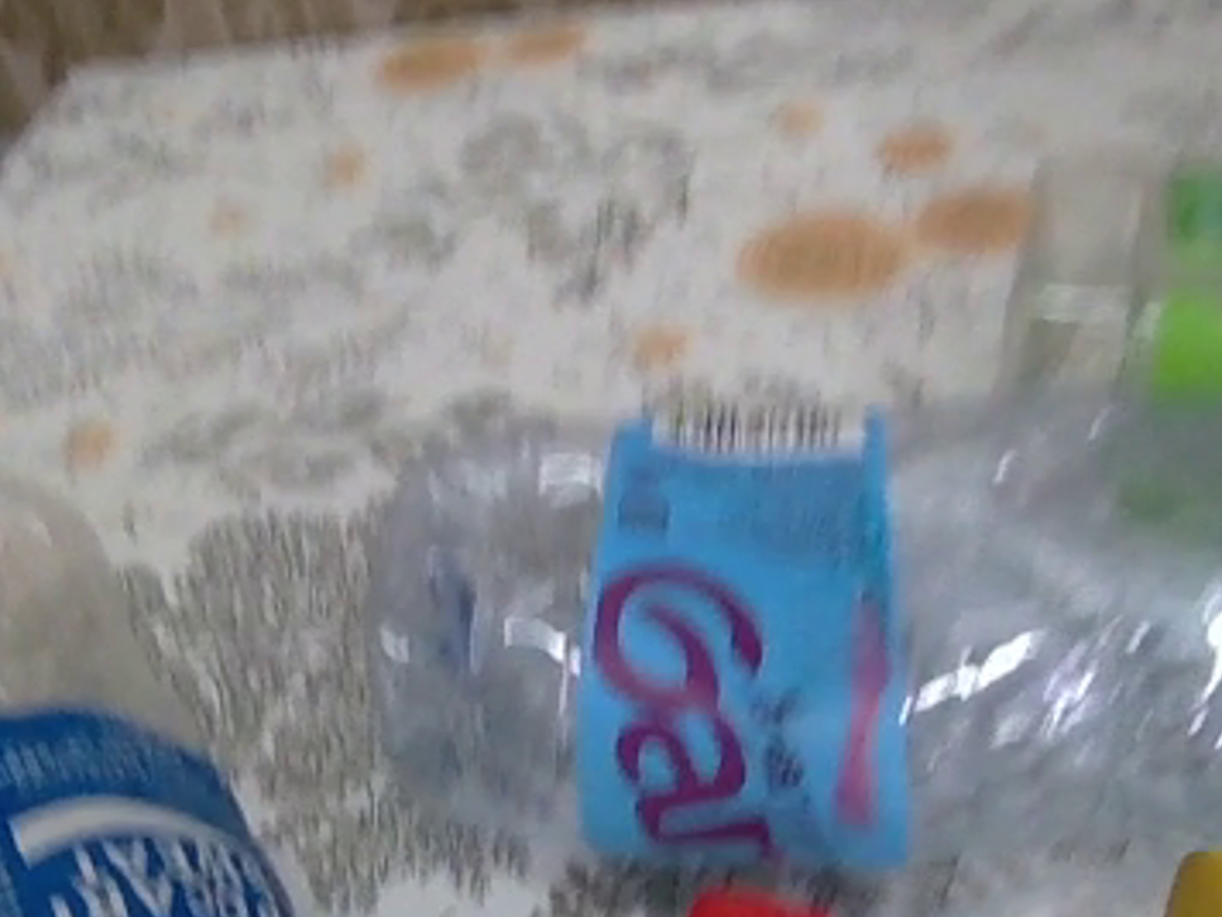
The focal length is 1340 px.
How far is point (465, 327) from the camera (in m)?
0.349
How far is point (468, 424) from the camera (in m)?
0.321
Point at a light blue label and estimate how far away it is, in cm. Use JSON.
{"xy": [750, 688], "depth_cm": 19.5}
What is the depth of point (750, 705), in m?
0.193
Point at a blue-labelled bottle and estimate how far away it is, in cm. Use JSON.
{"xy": [39, 904], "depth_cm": 16.8}
